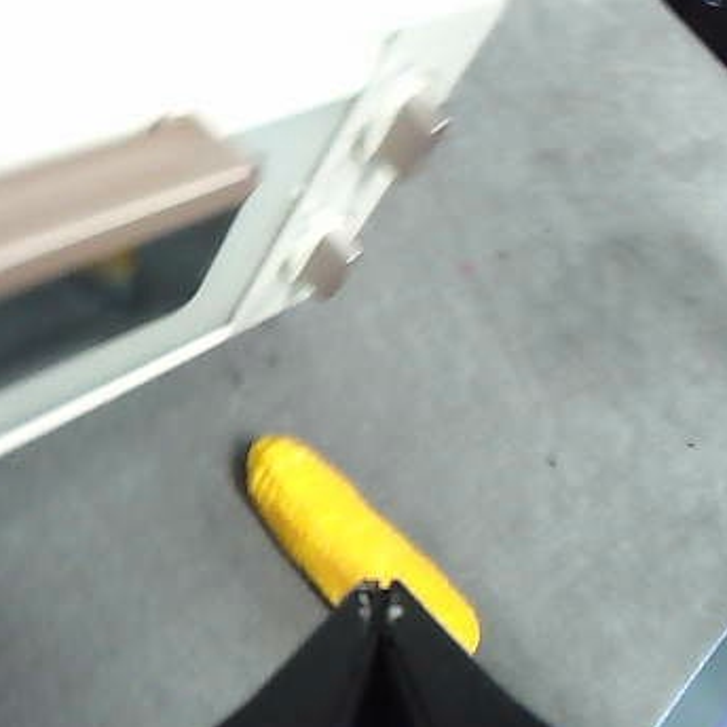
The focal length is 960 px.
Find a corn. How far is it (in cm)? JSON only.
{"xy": [343, 544], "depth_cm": 40.5}
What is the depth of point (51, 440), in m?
0.406
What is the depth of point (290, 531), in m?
0.413
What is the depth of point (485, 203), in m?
0.624
